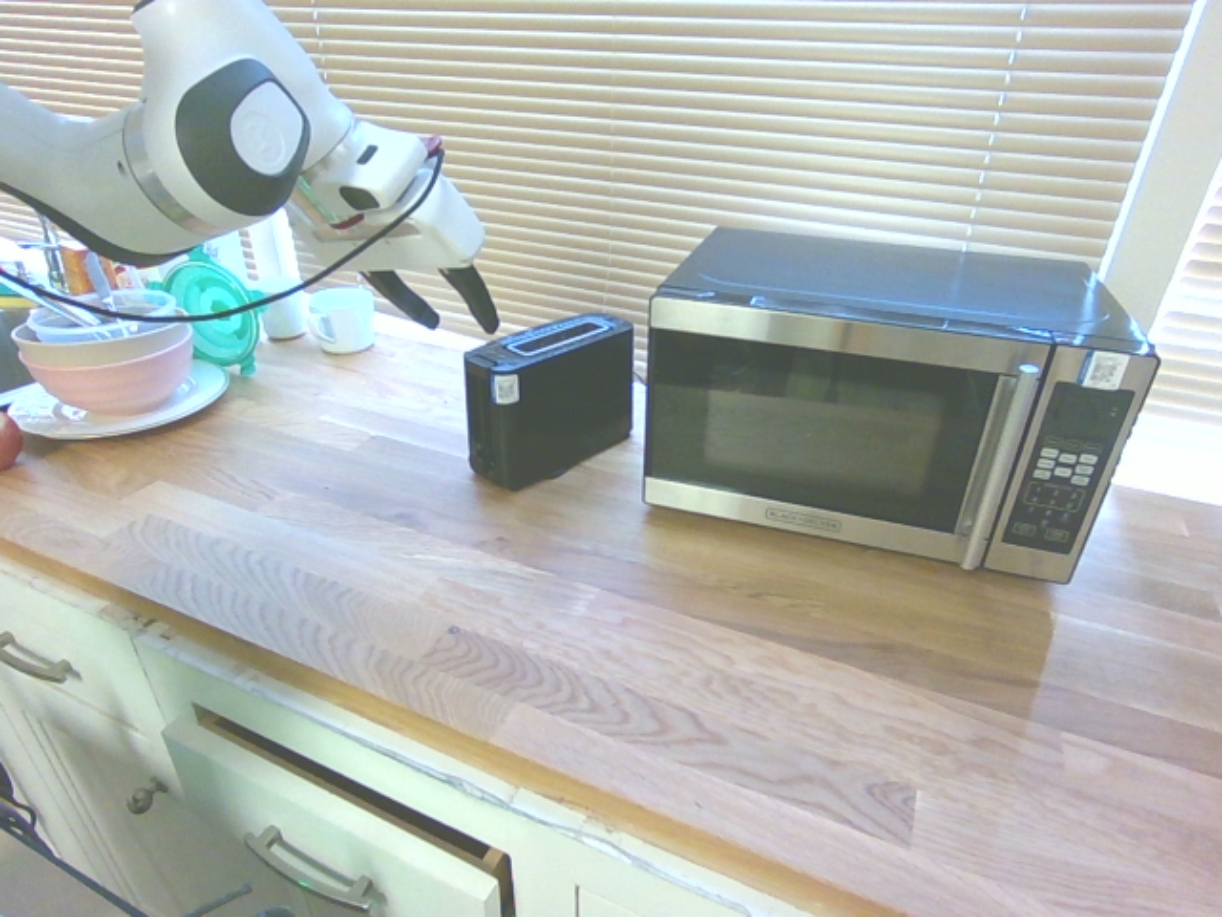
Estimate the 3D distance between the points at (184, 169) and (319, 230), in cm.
21.3
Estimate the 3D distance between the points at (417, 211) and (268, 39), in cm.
14.6
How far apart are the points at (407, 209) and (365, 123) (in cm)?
8.6
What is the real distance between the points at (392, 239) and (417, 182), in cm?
7.0
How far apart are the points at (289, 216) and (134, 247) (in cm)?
17.0
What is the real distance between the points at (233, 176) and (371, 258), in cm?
20.8
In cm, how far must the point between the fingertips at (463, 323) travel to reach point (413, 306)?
5.2
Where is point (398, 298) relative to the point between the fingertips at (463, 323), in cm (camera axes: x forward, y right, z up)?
-1.4, -6.2, 2.2
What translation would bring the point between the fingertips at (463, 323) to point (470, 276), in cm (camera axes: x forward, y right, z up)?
-7.9, 2.2, 2.9
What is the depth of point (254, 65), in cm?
49.2
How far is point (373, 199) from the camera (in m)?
0.58
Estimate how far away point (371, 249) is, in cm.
67.2
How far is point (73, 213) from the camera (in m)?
0.51
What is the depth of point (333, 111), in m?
0.57
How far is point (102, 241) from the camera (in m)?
0.53
